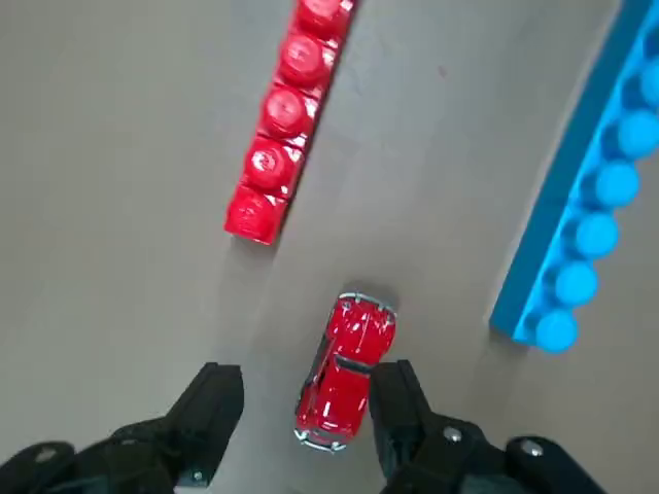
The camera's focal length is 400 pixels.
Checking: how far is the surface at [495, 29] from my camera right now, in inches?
~11.0 inches

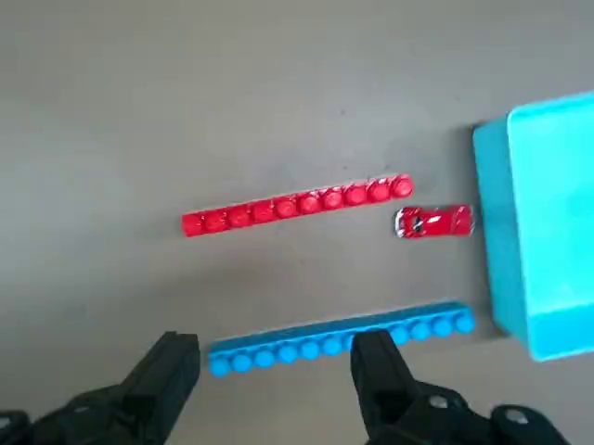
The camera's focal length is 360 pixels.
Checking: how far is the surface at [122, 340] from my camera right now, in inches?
~20.9 inches

